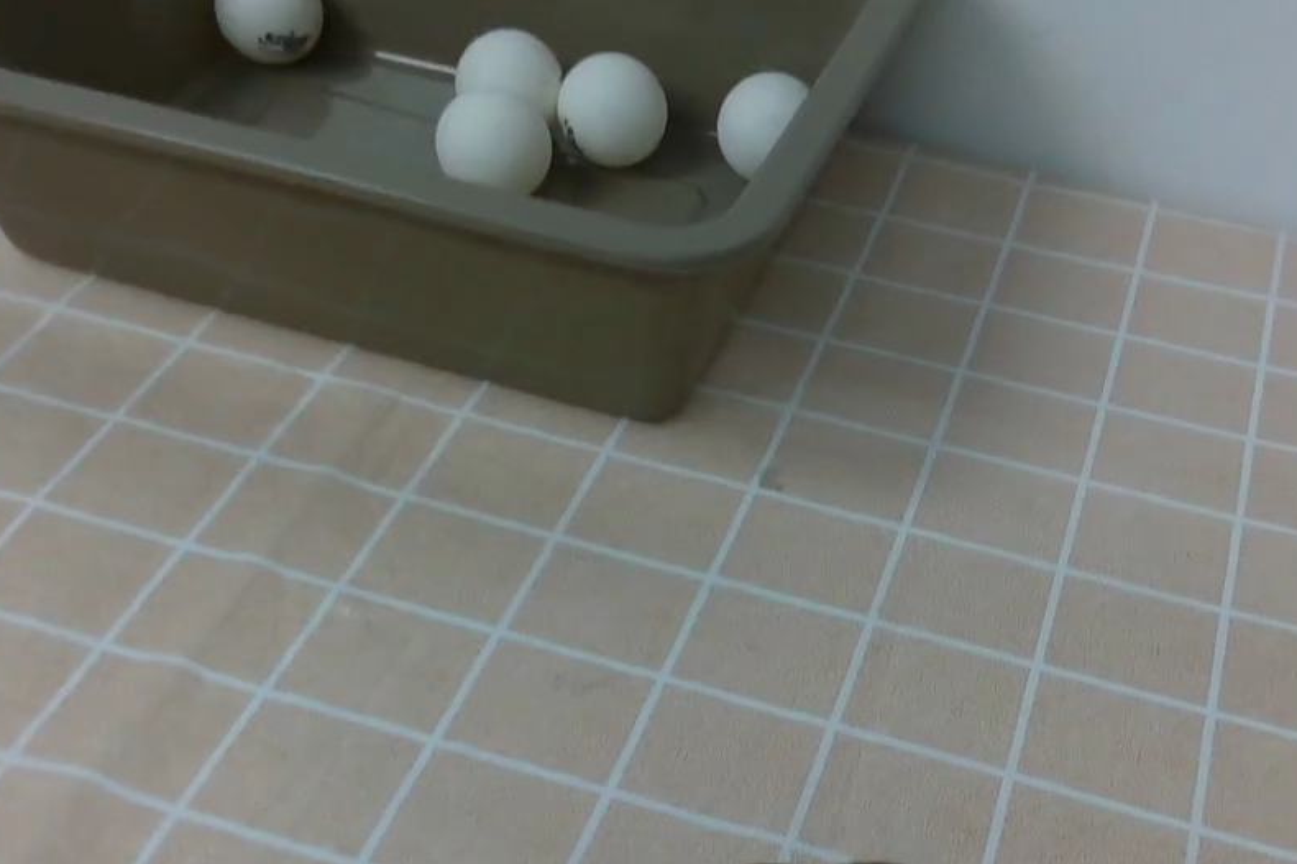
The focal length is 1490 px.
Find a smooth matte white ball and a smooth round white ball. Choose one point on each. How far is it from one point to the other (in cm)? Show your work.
Smooth matte white ball: pixel (270, 43), depth ≈ 58.9 cm
Smooth round white ball: pixel (613, 101), depth ≈ 53.9 cm
Gap across the image ≈ 14.6 cm
Depth gap = 58.9 - 53.9 = 5.0 cm
Straight-line distance = √(gap across the image² + depth gap²) = √(14.6² + 5.0²) = 15.4 cm
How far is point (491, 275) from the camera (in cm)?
42.5
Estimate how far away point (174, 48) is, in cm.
57.9
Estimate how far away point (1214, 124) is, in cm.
54.8
